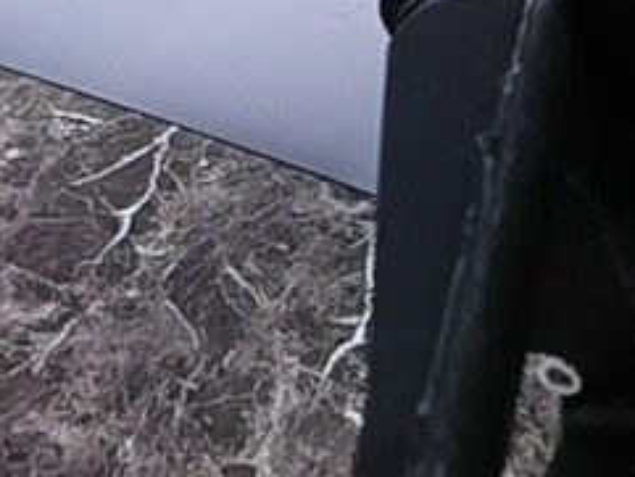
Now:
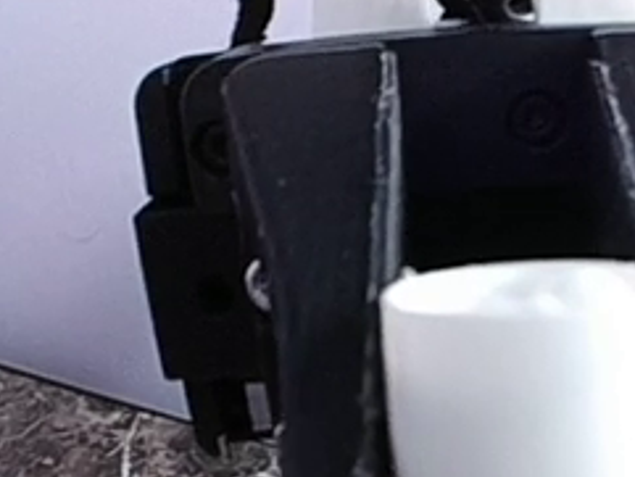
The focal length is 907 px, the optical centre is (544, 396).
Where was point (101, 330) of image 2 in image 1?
[352, 121]
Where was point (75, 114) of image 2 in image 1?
out of view
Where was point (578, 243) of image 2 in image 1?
moved
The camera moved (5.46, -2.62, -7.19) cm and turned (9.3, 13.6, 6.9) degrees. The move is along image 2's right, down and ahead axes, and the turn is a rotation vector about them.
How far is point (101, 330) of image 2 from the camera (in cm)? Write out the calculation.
Same point in image 1: (352, 121)
Lens distortion: too large to triangulate
Estimated depth ≈ 71.5 cm
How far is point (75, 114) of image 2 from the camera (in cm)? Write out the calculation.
Same point in image 1: out of view, so can't triangulate
Estimated depth ≈ 62.8 cm
